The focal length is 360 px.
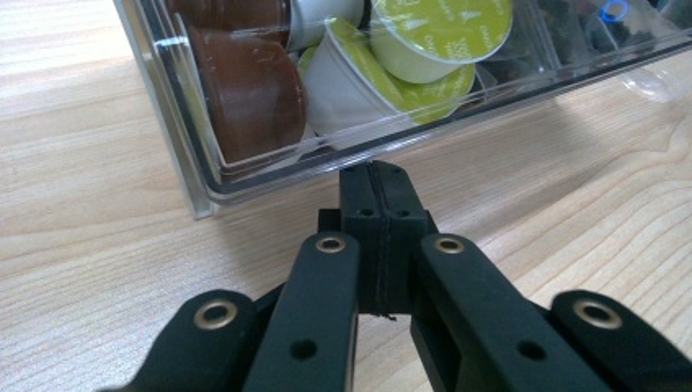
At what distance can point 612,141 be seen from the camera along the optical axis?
245mm

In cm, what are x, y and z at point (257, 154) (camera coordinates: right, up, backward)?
(-2.5, 1.2, -10.1)

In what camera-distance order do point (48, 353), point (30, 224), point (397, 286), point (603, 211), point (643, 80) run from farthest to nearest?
point (643, 80) → point (603, 211) → point (30, 224) → point (48, 353) → point (397, 286)

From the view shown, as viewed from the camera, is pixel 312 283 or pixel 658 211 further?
pixel 658 211

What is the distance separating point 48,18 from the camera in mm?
221

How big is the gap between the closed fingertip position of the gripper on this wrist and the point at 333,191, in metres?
0.077

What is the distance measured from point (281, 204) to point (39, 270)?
10.0cm

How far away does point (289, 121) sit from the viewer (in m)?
0.109

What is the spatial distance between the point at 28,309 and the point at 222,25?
128 millimetres

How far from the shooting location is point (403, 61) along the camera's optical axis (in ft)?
0.399

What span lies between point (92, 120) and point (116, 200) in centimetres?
5.5

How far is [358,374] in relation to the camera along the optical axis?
13.8 centimetres

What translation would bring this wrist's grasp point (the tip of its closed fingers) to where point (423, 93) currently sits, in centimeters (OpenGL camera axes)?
(2.2, 3.1, -1.4)

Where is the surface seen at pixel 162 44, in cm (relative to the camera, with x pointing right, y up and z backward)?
(-4.4, 3.6, -8.3)

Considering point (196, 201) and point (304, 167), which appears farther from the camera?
point (196, 201)

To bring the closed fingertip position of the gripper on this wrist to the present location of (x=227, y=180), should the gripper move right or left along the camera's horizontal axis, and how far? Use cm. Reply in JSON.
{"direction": "left", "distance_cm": 3.2}

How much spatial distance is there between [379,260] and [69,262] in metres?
0.134

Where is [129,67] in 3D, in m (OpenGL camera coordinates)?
(-0.129, 0.077, -0.209)

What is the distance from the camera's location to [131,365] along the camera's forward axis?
12.8 cm

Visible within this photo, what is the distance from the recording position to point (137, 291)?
5.58 inches

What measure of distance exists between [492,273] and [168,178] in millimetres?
157

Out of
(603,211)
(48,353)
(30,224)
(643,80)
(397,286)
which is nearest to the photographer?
(397,286)

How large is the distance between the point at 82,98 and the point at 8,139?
38mm

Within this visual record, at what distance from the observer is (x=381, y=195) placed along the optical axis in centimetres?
9.8

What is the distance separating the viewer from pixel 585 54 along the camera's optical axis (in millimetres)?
179

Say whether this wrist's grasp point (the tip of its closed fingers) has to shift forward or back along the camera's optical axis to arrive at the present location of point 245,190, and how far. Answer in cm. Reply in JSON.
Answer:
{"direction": "back", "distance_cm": 2.3}

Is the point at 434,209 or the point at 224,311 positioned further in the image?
the point at 434,209
